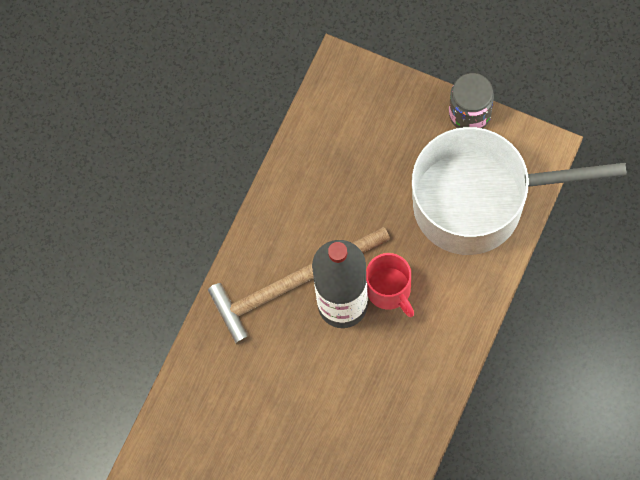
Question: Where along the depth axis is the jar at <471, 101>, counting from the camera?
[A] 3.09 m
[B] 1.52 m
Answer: A

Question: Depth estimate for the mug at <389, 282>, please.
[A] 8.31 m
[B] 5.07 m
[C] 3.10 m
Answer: C

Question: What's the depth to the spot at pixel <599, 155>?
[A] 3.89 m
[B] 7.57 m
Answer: A

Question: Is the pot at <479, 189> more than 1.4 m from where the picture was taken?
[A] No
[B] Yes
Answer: B

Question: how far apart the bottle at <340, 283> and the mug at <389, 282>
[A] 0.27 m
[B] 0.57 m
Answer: A

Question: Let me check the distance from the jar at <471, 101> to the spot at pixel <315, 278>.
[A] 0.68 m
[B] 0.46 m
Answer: B

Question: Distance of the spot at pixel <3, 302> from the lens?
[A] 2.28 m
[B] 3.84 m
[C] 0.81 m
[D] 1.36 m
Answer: B

